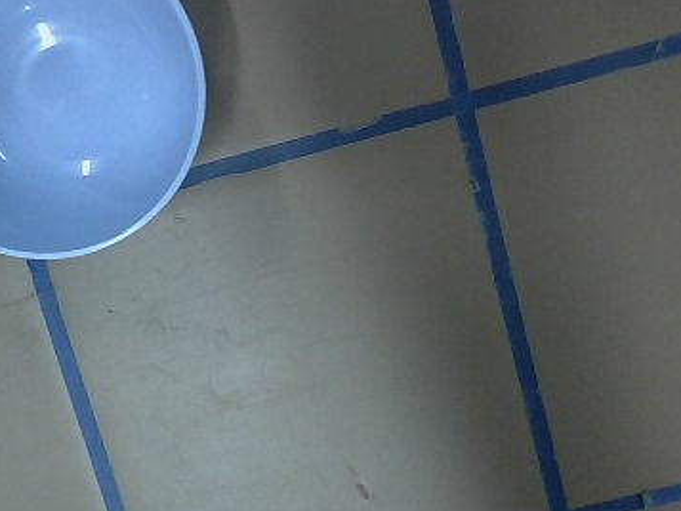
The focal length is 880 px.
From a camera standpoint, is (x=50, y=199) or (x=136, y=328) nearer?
(x=50, y=199)

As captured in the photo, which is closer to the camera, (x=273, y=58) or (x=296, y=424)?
(x=273, y=58)

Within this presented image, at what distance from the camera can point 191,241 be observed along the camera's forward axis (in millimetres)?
470

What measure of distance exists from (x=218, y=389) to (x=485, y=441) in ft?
0.495

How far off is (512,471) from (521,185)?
15.9cm

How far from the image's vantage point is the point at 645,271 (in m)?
0.492

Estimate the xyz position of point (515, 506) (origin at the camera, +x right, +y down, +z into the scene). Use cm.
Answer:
(9.8, 14.1, 50.8)

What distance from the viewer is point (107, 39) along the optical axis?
438 mm

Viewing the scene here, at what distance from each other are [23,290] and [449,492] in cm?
26.2

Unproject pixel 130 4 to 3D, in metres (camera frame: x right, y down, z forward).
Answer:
(-0.100, -0.120, 0.416)

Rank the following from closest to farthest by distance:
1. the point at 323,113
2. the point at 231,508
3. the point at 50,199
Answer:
the point at 50,199 < the point at 323,113 < the point at 231,508

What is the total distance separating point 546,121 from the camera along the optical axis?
18.71 inches

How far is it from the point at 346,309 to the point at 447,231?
0.068m

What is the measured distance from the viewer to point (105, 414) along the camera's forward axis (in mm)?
482

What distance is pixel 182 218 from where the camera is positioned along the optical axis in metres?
0.468

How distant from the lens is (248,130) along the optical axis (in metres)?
0.464

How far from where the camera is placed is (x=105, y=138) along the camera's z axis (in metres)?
0.447

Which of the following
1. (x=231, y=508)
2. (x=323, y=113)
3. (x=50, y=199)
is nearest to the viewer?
(x=50, y=199)

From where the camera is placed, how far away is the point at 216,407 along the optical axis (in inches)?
19.14

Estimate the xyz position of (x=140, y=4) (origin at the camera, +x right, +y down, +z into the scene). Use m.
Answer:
(-0.094, -0.118, 0.411)

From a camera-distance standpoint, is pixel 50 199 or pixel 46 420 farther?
pixel 46 420

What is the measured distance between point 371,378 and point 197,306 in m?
0.103

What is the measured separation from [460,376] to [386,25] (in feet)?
0.629
